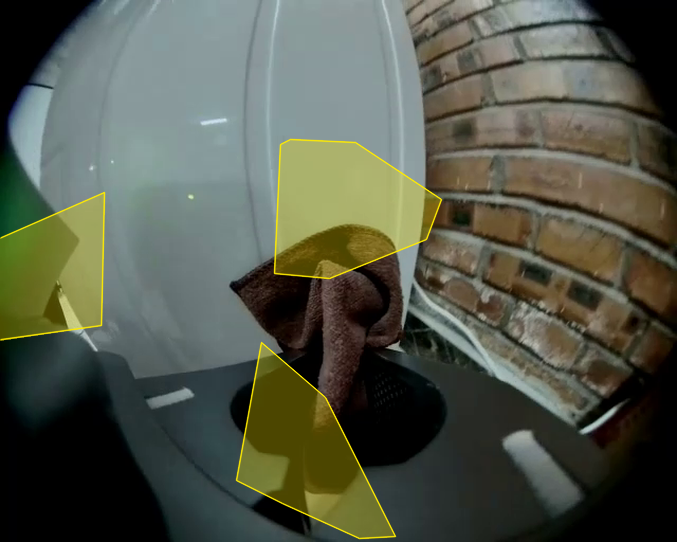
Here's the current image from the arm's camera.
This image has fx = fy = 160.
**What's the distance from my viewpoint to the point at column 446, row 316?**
about 9.9 inches

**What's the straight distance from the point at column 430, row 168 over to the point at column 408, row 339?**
about 13.8 inches

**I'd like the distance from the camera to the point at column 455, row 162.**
about 7.3 inches

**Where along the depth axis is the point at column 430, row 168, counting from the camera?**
about 8.8 inches

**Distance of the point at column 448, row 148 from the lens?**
about 7.2 inches

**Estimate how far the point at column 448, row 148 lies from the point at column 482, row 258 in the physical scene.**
about 6.9 inches

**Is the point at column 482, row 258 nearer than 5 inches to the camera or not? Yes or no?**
no

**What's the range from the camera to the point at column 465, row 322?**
about 8.7 inches

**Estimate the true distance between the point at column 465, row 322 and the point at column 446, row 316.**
about 1.4 inches

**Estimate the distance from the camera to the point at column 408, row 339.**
about 13.1 inches

